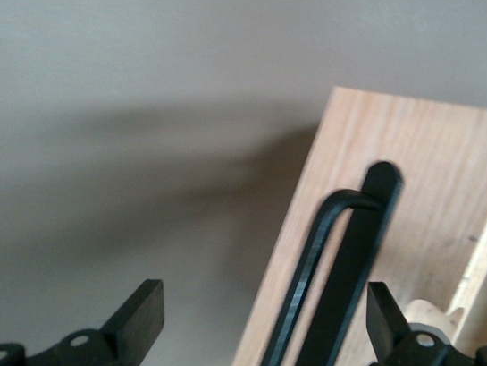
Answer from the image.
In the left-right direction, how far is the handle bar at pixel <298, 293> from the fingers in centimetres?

right 1.7 cm

